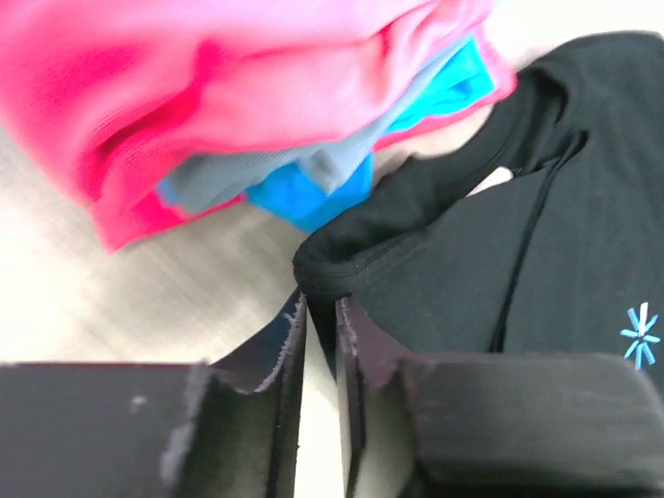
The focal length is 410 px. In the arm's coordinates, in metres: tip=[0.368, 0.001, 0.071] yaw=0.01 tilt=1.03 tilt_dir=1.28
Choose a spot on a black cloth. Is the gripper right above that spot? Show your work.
Black cloth: at (535, 264)
Going straight down, the gripper lands at: (274, 297)
Offset right in the image ≈ 0.168 m
Offset up in the image ≈ 0.018 m
Image right, in the arm's axes = (cos(yaw), sin(yaw)) = (cos(0.01), sin(0.01)) = (1.000, 0.010)
Image up, in the arm's axes = (-sin(yaw), cos(yaw)) = (-0.010, 1.000)
Move = offset right · image right + offset up · image up = 0.168 · (1.000, 0.010) + 0.018 · (-0.010, 1.000) = (0.168, 0.020) m
Target = tip + move = (0.368, 0.001) + (0.168, 0.020) = (0.536, 0.021) m
Distance to move = √(0.168² + 0.020²) = 0.169 m
Lined up (within 0.02 m)? 0.169 ≥ 0.02, so no
